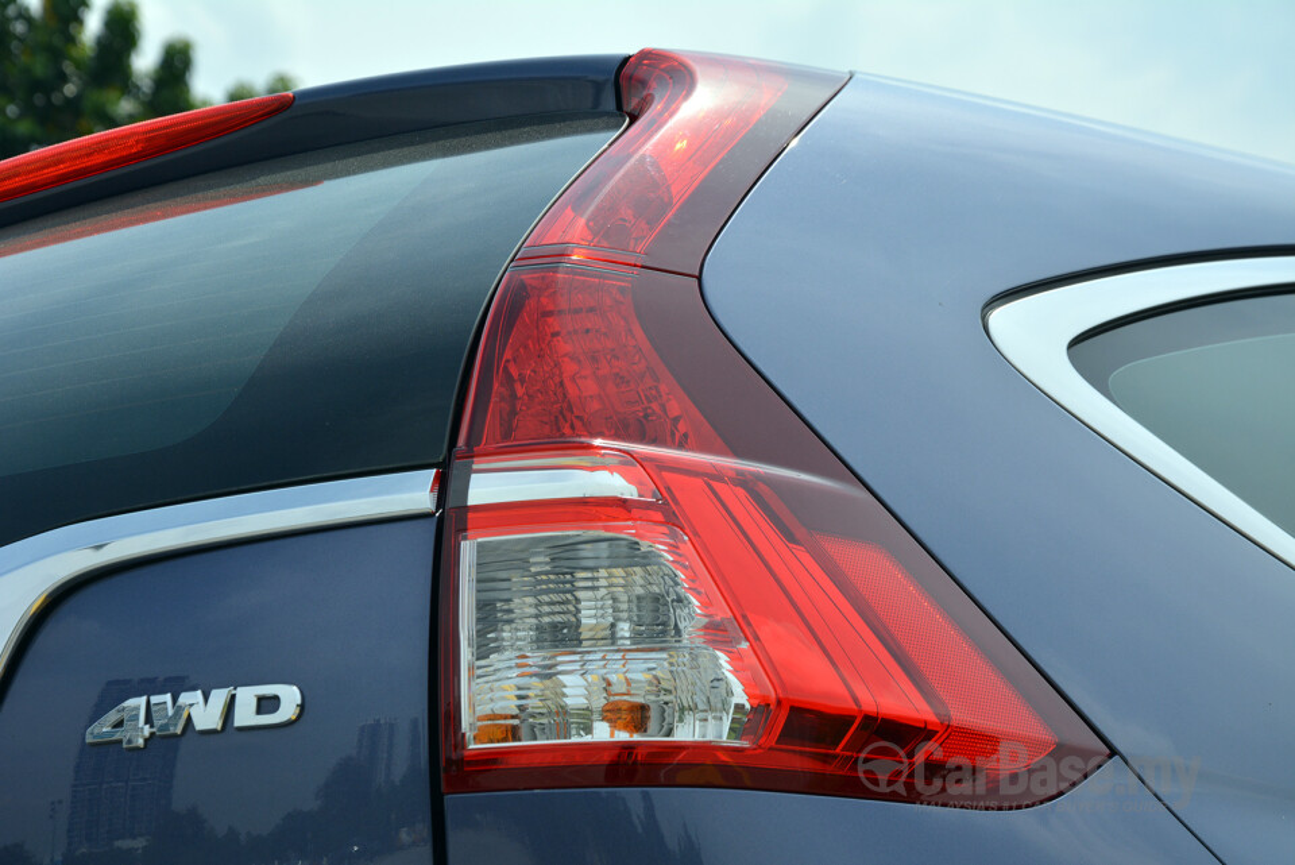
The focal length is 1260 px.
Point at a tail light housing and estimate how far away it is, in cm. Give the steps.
Location: (696, 521)
Edges: (561, 197), (815, 791)
Size in pixels = sqrt((815 - 561)^2 + (791 - 197)^2) = 646 px
True size ≈ 42.3 cm
Distance = focal length * true size / size in pixels = 1260 * 42.3 / 646 = 82.5 cm
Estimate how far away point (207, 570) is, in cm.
84.9
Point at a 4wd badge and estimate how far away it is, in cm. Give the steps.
Location: (198, 711)
Edges: (85, 733), (298, 698)
Size in pixels = sqrt((298 - 85)^2 + (733 - 698)^2) = 216 px
True size ≈ 13.8 cm
Distance = focal length * true size / size in pixels = 1260 * 13.8 / 216 = 80.5 cm
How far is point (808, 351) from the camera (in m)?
0.91
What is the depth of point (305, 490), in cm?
87.0
